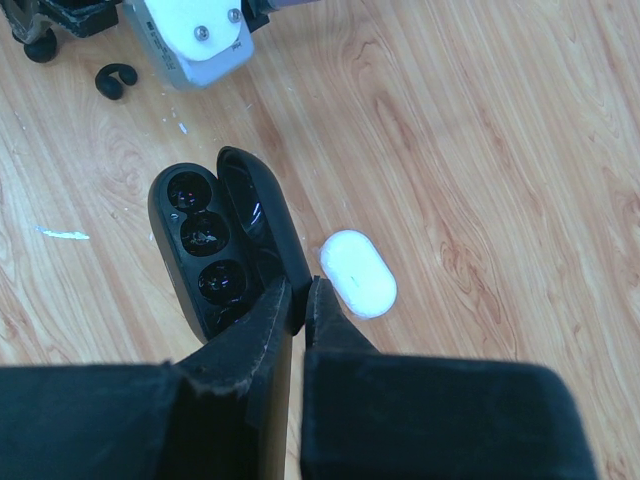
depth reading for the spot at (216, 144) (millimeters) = 305
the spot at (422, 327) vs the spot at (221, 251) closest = spot at (221, 251)
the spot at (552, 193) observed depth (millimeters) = 371
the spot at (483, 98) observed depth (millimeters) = 358
